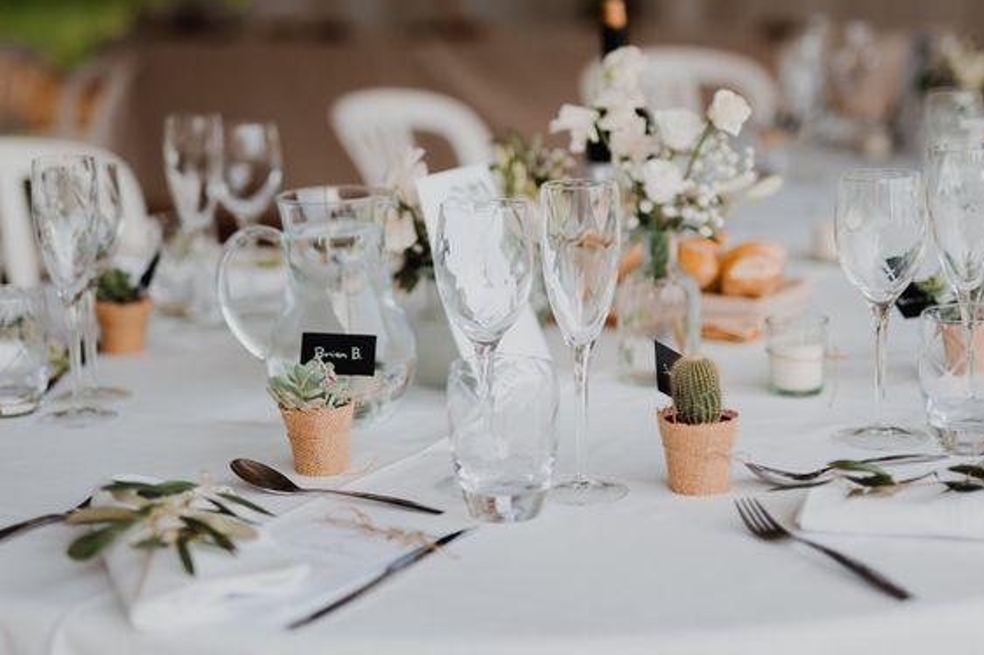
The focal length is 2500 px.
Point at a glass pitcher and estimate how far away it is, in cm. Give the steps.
Location: (328, 295)
Endpoints: (286, 191), (377, 415)
Apparent size = √((377 - 286)² + (415 - 191)²) = 242 px
Physical size ≈ 18.2 cm
Distance from the camera = focal length × physical size / apparent size = 2500 × 18.2 / 242 = 188.0 cm
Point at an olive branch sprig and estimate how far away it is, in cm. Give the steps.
Location: (165, 519)
Endpoints: (67, 522), (270, 514)
Apparent size = √((270 - 67)² + (522 - 514)²) = 203 px
Physical size ≈ 12.7 cm
Distance from the camera = focal length × physical size / apparent size = 2500 × 12.7 / 203 = 156.4 cm
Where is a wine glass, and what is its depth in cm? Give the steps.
Location: (582, 298)
Endpoints: (578, 179), (585, 501)
Apparent size = √((585 - 578)² + (501 - 179)²) = 322 px
Physical size ≈ 21.8 cm
Distance from the camera = focal length × physical size / apparent size = 2500 × 21.8 / 322 = 169.3 cm
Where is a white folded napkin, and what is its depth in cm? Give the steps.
Location: (202, 589)
Endpoints: (112, 582), (303, 578)
Apparent size = √((303 - 112)² + (582 - 578)²) = 191 px
Physical size ≈ 11.4 cm
Distance from the camera = focal length × physical size / apparent size = 2500 × 11.4 / 191 = 149.2 cm
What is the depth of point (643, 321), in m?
2.01
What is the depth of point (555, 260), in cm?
169.1
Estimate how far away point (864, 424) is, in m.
1.85
